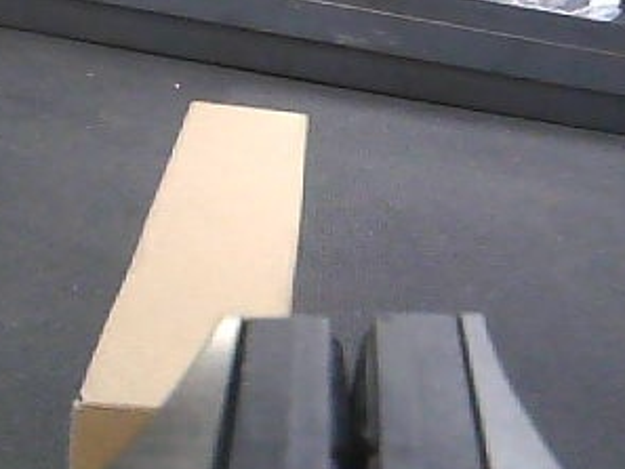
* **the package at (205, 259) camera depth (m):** 0.348
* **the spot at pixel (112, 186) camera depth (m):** 0.709
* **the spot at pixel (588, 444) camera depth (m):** 0.551
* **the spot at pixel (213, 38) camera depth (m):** 0.944
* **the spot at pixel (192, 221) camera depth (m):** 0.369
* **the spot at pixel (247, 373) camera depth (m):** 0.106
